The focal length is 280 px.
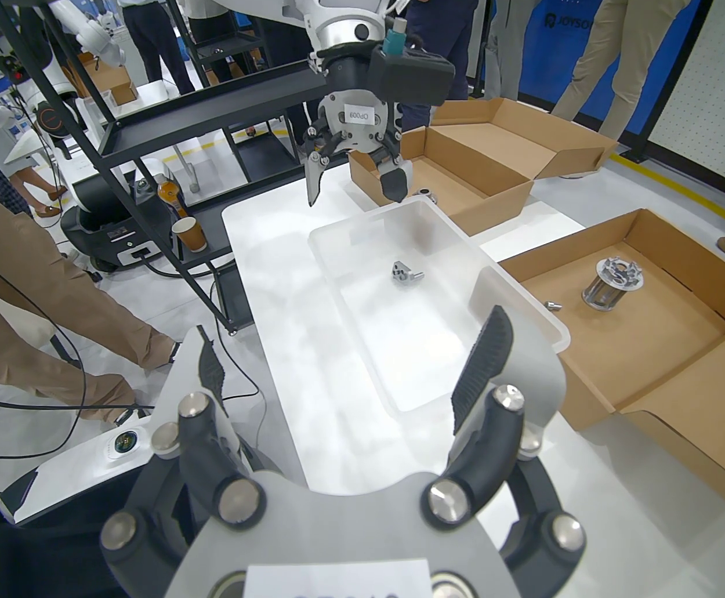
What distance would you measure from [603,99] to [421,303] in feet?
7.272

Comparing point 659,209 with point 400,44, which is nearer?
point 400,44

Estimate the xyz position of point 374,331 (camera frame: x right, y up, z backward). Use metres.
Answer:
(0.017, -0.049, -0.400)

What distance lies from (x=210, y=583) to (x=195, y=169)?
2763 millimetres

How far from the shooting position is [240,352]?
1168 millimetres

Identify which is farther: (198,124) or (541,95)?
(541,95)

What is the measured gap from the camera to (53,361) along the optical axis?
809mm

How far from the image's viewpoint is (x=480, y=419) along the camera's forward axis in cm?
7.6

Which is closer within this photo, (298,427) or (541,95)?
(298,427)

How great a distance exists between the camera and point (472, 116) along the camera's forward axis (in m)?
0.683

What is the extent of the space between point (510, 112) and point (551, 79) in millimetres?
1766

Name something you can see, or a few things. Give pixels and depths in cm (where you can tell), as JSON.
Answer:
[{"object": "bolt", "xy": [552, 305]}, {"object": "clear bin", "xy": [515, 293]}, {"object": "bracket", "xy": [405, 274], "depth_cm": 44.6}]

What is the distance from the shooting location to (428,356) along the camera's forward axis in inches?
14.56

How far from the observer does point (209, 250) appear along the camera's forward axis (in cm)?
89.5

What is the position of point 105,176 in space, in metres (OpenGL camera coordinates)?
(-0.616, 0.292, -0.621)

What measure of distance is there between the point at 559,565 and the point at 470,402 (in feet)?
0.135

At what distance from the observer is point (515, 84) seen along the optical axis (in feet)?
5.221

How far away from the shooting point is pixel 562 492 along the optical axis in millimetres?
270
